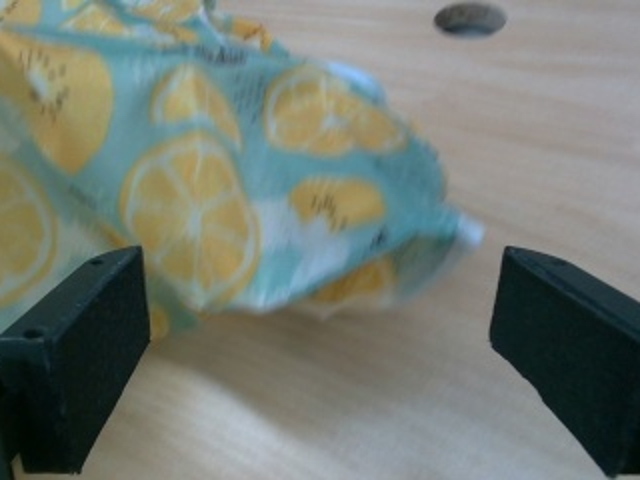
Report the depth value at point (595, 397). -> 2.9 inches.
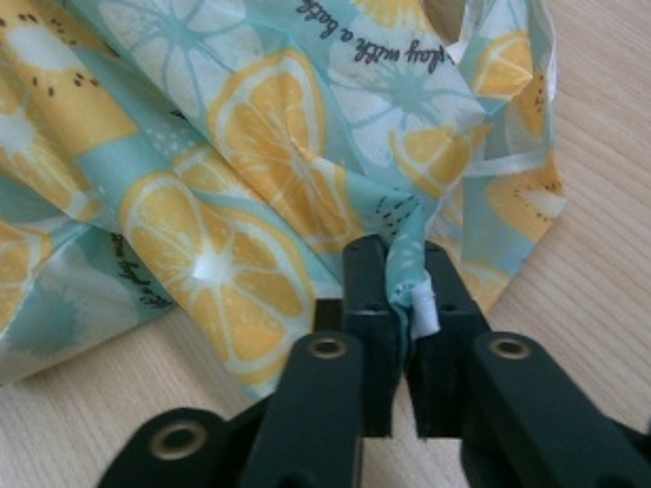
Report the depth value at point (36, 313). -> 4.9 inches.
